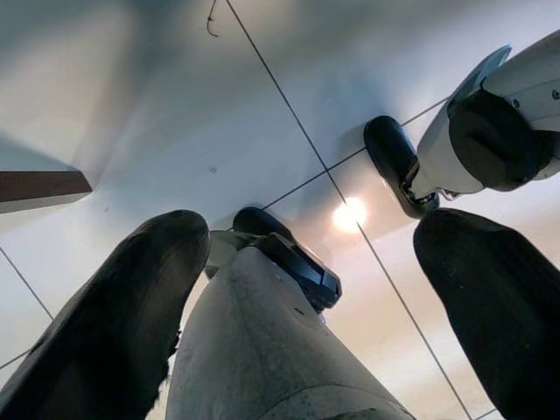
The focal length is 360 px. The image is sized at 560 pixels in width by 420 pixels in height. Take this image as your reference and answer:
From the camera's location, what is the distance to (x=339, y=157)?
606 millimetres

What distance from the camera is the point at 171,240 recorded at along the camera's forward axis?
0.083 meters

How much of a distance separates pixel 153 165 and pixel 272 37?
28.6 centimetres

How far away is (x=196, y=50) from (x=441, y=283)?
0.585m

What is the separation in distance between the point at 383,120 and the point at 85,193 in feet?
1.660

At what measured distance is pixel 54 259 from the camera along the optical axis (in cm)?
60.1

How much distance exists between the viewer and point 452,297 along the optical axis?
0.086 m

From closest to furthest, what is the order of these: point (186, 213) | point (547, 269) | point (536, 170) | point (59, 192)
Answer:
1. point (547, 269)
2. point (186, 213)
3. point (536, 170)
4. point (59, 192)

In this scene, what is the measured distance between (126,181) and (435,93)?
0.534 metres

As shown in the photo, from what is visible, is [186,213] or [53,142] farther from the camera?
[53,142]

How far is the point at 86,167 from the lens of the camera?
1.931 feet

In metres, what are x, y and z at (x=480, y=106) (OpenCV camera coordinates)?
(0.141, -0.073, 0.254)

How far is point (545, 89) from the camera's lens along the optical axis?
8.38 inches

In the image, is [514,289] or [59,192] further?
[59,192]

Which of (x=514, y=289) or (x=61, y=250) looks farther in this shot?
(x=61, y=250)

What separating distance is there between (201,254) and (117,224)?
0.561 m

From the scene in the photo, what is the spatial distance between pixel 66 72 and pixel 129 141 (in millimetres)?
148

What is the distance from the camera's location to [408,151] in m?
0.560

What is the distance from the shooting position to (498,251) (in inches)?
2.85

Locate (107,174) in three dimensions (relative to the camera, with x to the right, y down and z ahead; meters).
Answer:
(-0.292, -0.055, 0.590)

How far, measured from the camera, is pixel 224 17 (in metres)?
0.571

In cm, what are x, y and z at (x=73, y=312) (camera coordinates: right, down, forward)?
(-3.7, 1.9, 6.3)

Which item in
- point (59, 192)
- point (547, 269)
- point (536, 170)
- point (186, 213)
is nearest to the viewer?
point (547, 269)
